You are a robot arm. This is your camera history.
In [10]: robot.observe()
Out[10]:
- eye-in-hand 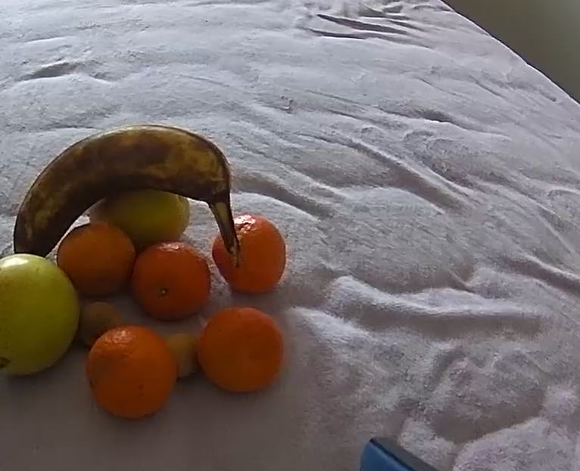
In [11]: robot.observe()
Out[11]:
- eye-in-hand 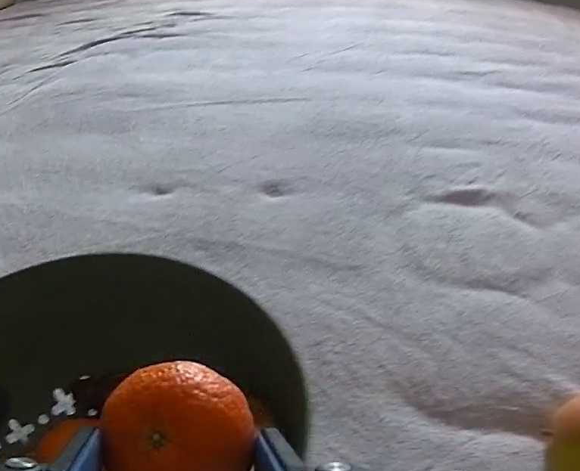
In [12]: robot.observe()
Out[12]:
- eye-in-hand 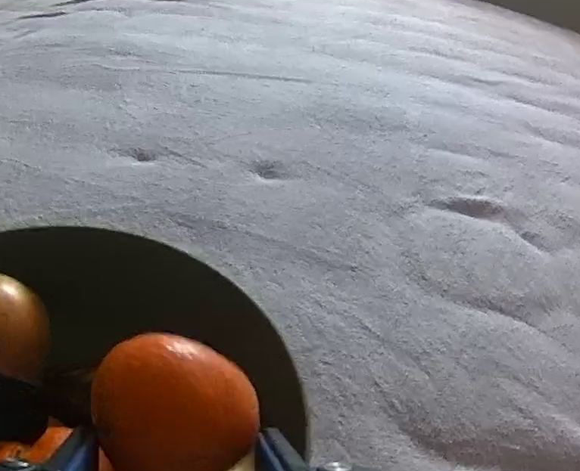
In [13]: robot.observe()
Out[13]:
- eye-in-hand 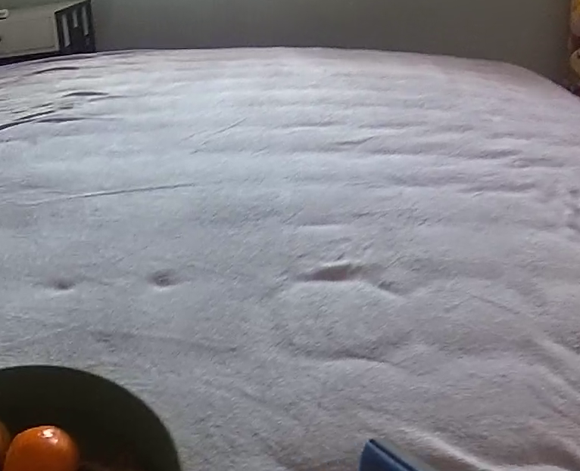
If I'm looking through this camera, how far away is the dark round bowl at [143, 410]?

In this image, the depth of the dark round bowl at [143, 410] is roughly 0.296 m.

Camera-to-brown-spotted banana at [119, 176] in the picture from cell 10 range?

The brown-spotted banana at [119, 176] in the picture from cell 10 has a depth from the camera of 0.324 m.

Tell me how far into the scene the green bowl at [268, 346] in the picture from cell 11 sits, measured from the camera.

The range from the camera to the green bowl at [268, 346] in the picture from cell 11 is 0.240 m.

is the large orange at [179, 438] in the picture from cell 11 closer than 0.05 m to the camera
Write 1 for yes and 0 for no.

0

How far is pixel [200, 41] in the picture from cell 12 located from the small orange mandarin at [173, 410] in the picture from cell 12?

Going straight from pixel [200, 41] in the picture from cell 12 to the small orange mandarin at [173, 410] in the picture from cell 12 covers 0.691 m.

